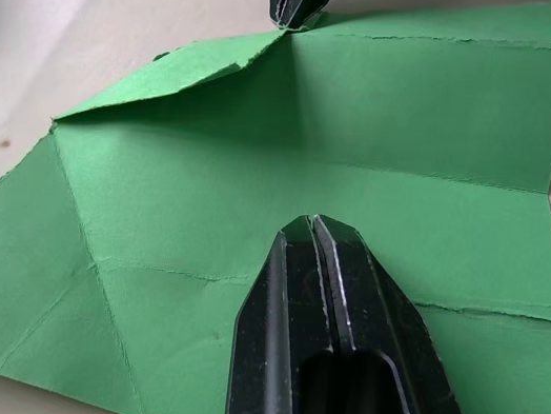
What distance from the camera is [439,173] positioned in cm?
10.6

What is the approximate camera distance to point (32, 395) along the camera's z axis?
89 mm

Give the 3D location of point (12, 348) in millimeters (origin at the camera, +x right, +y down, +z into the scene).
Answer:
(-59, 31, 92)

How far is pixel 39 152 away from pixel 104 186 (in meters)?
0.026

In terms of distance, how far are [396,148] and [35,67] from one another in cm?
14.4

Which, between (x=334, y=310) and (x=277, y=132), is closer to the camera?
(x=334, y=310)

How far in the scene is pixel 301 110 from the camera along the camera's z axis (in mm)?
118

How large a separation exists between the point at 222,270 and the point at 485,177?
7.0cm

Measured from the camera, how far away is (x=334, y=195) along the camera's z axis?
10.7 centimetres

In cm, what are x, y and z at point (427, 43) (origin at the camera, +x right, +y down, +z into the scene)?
(4.1, -4.4, 10.9)

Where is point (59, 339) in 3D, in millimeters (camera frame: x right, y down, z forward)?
(-49, 30, 94)

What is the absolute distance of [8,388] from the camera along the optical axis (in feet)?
0.300

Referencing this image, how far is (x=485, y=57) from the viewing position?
0.105 meters

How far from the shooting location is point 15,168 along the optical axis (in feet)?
0.390

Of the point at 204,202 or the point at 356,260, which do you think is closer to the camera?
the point at 356,260

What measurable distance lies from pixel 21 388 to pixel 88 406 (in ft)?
0.057

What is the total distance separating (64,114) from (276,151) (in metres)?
0.074

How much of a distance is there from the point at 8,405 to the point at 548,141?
0.139 m

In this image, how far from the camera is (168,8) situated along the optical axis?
0.557ft

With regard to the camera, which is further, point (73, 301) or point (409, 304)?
point (73, 301)

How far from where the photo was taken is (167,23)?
164mm
